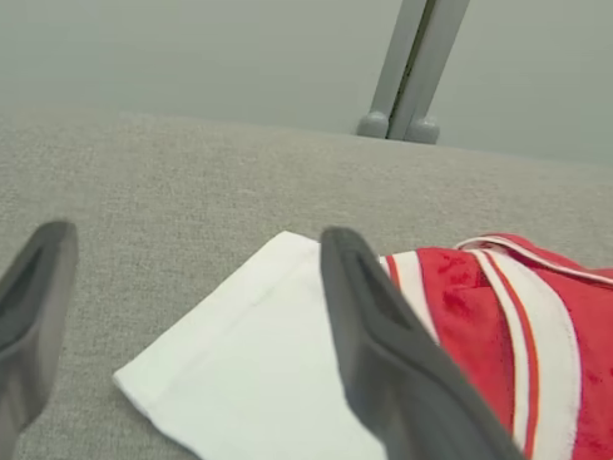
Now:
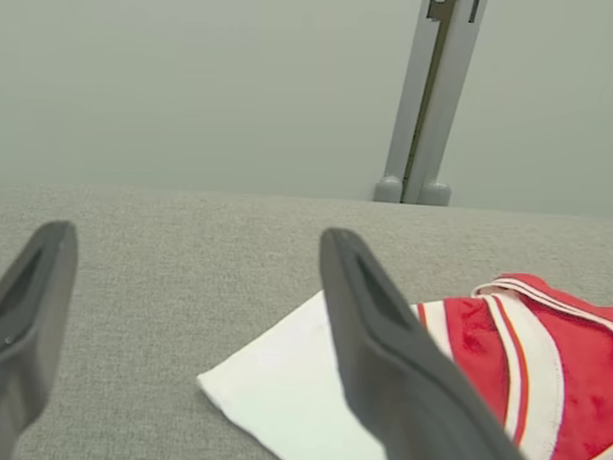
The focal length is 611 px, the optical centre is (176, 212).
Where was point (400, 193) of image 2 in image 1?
[386, 130]
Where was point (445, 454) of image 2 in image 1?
on the gripper
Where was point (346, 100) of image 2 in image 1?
[336, 24]
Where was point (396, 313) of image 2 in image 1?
on the gripper
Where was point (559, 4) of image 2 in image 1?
out of view
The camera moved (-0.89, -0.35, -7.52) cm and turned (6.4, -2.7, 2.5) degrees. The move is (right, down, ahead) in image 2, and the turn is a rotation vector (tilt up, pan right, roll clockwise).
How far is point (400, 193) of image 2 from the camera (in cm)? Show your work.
Same point in image 1: (386, 130)
Lens distortion: small
Without the rotation = (386, 130) rotated by (-6.4, 2.7, -2.5) degrees = (414, 188)
Parallax in x = 414 - 400 = 14 px
Pixels from centre = 414 - 176 = 238 px
Depth = (focal length · move right - pixels from centre · move ahead) / parallax = (611 · (-0.89) - 238 · (-7.52)) / 14 = (-543.79 - (-1789.76)) / 14 = 1245.97 / 14 = 89.0 cm
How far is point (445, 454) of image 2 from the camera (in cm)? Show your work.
Same point in image 1: it moves with the camera, so can't triangulate
Estimated depth ≈ 6.6 cm
